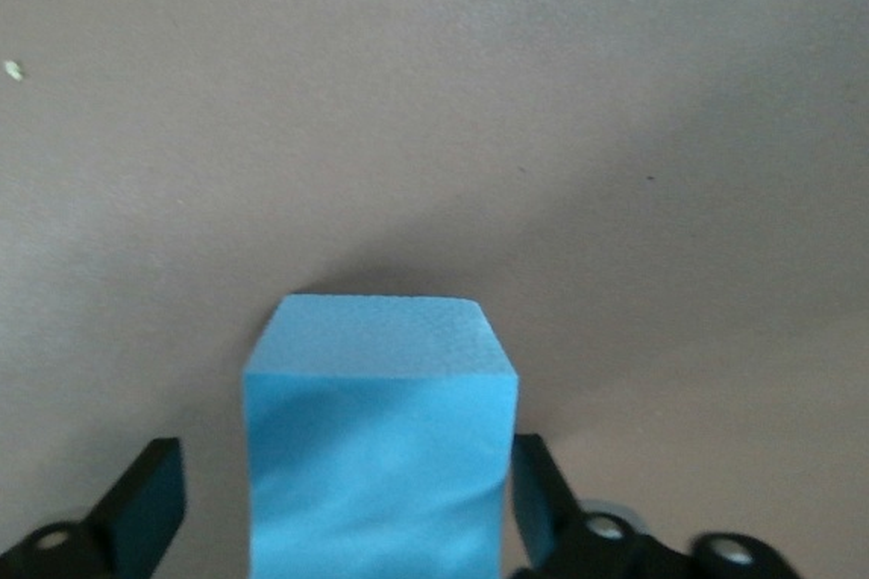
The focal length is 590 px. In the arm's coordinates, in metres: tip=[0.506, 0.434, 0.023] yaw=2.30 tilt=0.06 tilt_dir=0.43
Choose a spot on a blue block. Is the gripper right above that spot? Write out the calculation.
Blue block: at (381, 461)
Going straight down, the gripper lands at: (348, 449)
Gap right in the image ≈ 0.010 m
Gap up in the image ≈ 0.018 m (measured parallel to the ground, though from here the point appears below the landing spot)
Image right, in the arm's axes = (cos(yaw), sin(yaw)) = (cos(2.30), sin(2.30)) = (-0.666, 0.746)
Image up, in the arm's axes = (-sin(yaw), cos(yaw)) = (-0.746, -0.666)
Move = gap right × image right + gap up × image up = 0.010 × (-0.666, 0.746) + 0.018 × (-0.746, -0.666) = (-0.020, -0.005) m
New position = tip + move = (0.506, 0.434) + (-0.020, -0.005) = (0.486, 0.429) m
Distance to move = √((-0.020)² + (-0.005)²) = 0.021 m
Lined up (within 0.02 m)? 0.021 ≥ 0.02, so no
